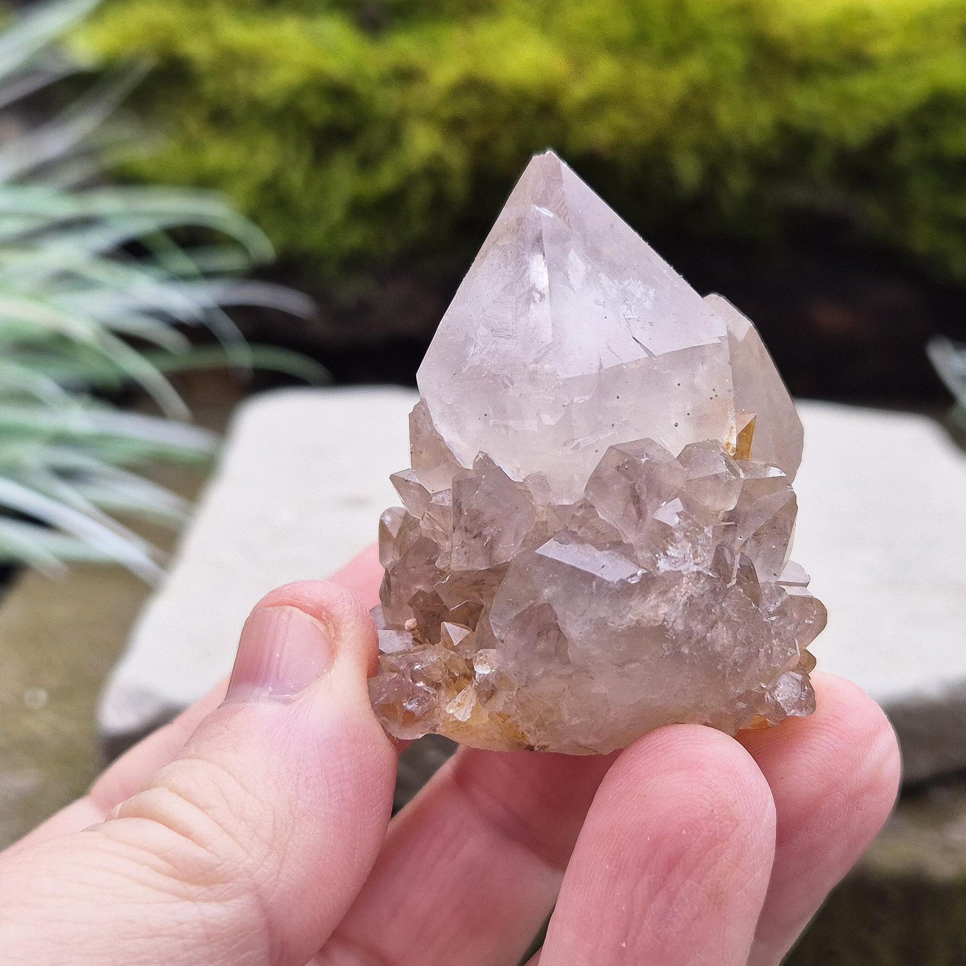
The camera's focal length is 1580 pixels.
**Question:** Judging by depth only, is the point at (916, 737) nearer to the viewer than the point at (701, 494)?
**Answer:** No

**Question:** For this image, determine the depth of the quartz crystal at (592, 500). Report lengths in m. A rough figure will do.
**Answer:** 0.16 meters

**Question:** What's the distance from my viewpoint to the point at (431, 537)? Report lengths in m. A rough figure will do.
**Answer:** 0.17 meters

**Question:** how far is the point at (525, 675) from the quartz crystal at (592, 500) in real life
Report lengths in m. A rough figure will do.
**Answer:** 0.02 meters

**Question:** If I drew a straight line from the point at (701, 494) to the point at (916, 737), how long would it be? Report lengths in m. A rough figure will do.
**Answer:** 0.09 meters

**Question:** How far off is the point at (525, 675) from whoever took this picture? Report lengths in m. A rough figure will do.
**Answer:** 0.16 meters

